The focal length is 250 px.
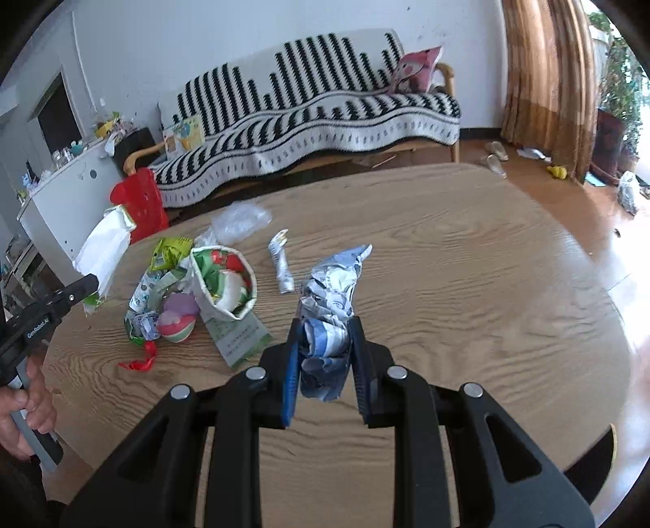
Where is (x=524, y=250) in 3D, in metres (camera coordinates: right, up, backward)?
(0.254, 0.020, -0.245)

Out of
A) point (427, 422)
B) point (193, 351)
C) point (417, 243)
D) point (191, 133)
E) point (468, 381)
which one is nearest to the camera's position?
point (427, 422)

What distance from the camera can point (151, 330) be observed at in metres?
0.25

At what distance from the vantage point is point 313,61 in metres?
1.09

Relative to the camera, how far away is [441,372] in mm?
183

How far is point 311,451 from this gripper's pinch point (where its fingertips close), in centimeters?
11.8

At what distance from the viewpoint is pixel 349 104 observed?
89.5 centimetres

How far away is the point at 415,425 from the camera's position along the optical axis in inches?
1.98

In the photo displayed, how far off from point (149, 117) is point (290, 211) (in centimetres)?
182.6

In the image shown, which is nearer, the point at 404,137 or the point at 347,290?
the point at 347,290

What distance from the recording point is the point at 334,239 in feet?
1.11

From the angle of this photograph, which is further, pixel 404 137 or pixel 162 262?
pixel 404 137

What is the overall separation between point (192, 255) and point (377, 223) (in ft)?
0.80

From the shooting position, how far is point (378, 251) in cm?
30.3

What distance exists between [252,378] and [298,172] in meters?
1.07

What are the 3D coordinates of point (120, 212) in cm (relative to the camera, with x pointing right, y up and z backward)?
(-25.5, 6.7, -22.6)

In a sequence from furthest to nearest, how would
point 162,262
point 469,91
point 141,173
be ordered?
1. point 469,91
2. point 141,173
3. point 162,262

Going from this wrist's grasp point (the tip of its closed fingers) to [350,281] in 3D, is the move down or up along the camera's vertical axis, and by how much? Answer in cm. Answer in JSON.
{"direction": "up", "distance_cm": 2.8}

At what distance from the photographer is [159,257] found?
34.1 cm

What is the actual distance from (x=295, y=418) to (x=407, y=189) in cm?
37.0

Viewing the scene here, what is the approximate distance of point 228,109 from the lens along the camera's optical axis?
1.20 meters

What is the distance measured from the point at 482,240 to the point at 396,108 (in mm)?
833

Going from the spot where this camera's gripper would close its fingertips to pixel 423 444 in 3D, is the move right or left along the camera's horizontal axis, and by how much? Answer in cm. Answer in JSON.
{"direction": "right", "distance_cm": 2.2}

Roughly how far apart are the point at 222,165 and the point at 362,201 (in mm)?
808

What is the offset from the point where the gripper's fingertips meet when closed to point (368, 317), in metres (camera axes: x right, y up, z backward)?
(0.041, -0.015, -0.112)

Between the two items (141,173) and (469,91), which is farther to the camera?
(469,91)

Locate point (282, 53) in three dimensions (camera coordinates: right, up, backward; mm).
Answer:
(-256, 1266, -1066)
